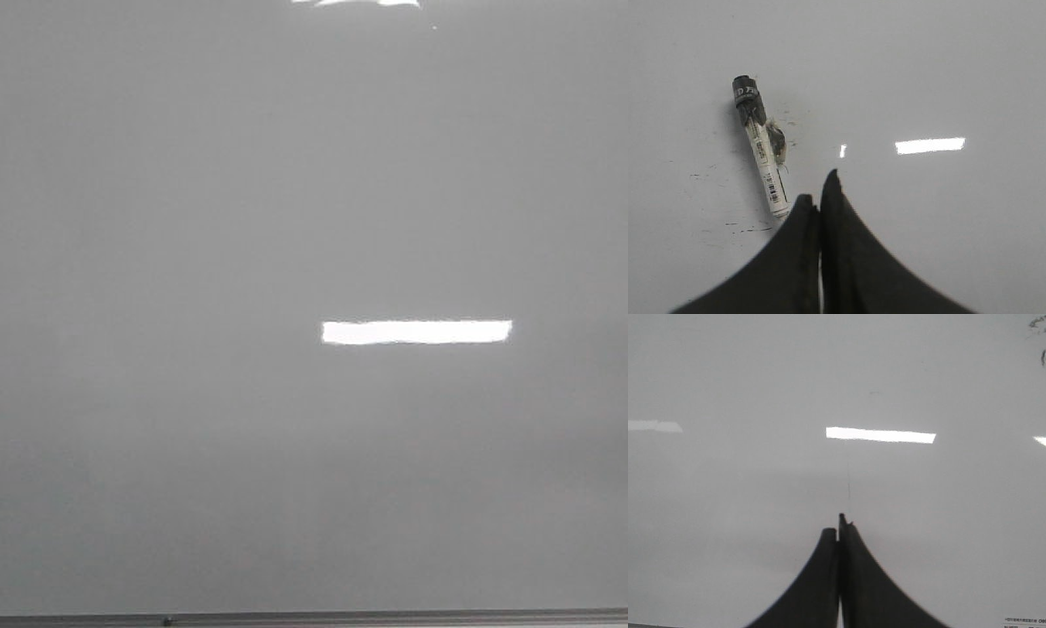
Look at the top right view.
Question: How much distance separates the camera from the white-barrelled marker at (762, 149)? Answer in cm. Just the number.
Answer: 28.5

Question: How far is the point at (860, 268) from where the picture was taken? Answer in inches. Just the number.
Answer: 3.0

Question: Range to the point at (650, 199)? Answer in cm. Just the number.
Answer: 31.0

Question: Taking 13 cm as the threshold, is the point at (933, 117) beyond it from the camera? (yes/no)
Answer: yes

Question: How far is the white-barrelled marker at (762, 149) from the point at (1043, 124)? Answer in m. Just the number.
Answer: 0.246

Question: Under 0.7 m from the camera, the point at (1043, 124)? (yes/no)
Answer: yes

